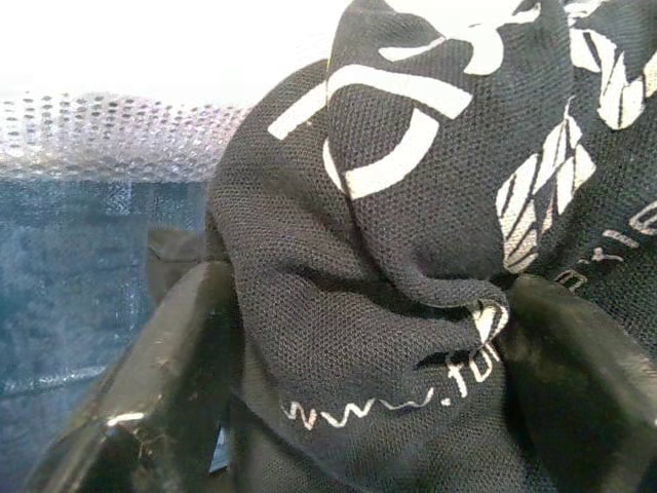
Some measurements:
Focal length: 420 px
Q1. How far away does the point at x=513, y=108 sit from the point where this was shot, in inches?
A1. 2.5

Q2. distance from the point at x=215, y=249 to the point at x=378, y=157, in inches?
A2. 1.8

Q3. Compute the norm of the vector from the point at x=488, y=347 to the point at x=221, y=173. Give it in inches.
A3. 2.6

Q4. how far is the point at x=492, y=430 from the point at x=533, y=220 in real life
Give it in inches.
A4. 1.7

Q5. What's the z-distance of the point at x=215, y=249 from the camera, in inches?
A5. 3.7

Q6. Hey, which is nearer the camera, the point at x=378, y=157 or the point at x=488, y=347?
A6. point at x=378, y=157

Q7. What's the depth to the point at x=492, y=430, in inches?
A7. 3.3

